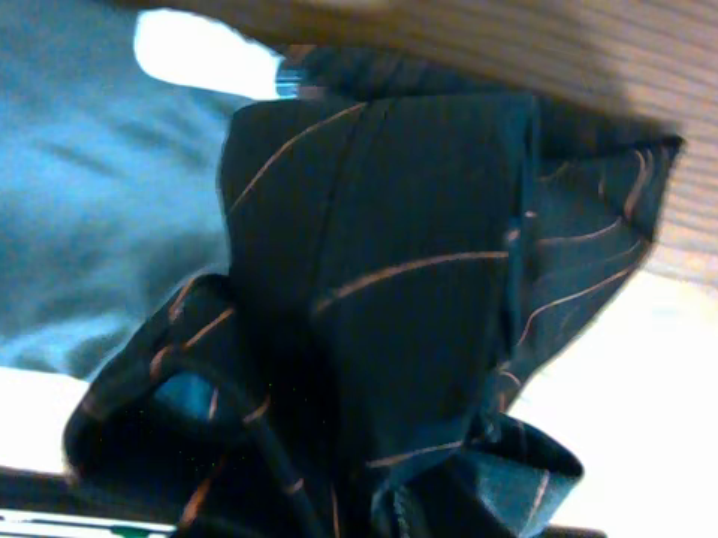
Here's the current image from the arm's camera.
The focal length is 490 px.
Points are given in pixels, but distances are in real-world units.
### What is the Euclidean distance between the spot at (109, 516) and the spot at (539, 419)? Roughly is fine. Tell me briefly.
0.25 m or so.

### The spot at (618, 431) — depth? Roughly is fine. Tell me briefly.
It's about 0.28 m away.

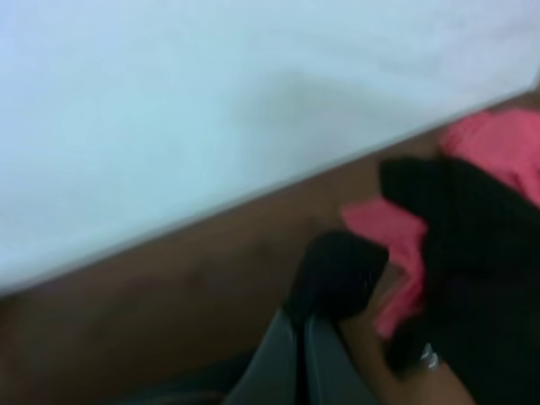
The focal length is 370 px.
### What is the Euclidean distance between the spot at (388, 173) and the spot at (492, 129)? Roughly is fine. Tell me briefly.
0.14 m or so.

### The spot at (26, 117) — depth? Roughly is fine. Tell me briefly.
It's about 0.34 m away.

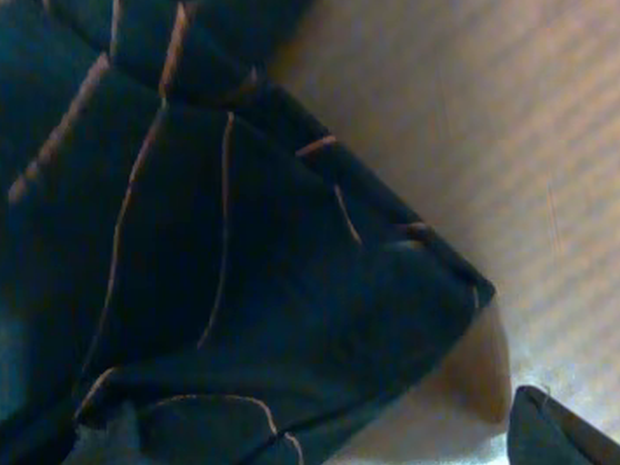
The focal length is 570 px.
### What is the Euclidean distance between the spot at (269, 138) and the spot at (619, 97)? Roughly is fine. Tell me briefly.
0.06 m or so.

### The spot at (619, 97) — depth? Roughly is fine. Tell me briefly.
It's about 0.09 m away.

